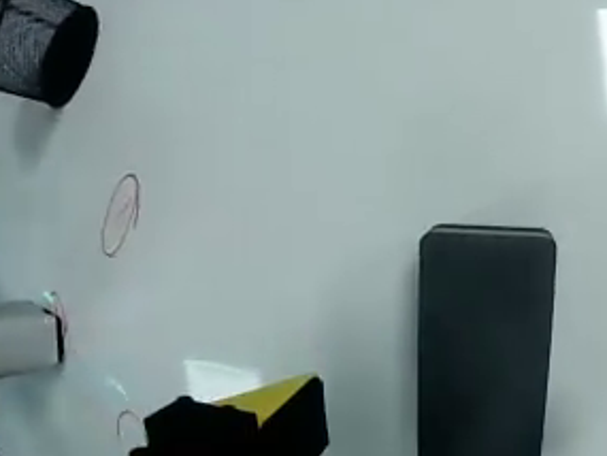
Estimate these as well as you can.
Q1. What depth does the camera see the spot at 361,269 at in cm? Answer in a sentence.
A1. That's 20.1 centimeters.

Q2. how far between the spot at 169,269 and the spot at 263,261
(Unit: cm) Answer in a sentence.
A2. The distance is about 6.9 centimeters.

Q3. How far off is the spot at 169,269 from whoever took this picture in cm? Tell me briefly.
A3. Somewhere near 25.8 centimeters.

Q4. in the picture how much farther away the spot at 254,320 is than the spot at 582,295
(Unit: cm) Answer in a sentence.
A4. My estimate is 7.4 centimeters.

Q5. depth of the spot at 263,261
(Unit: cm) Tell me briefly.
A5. About 22.6 centimeters.

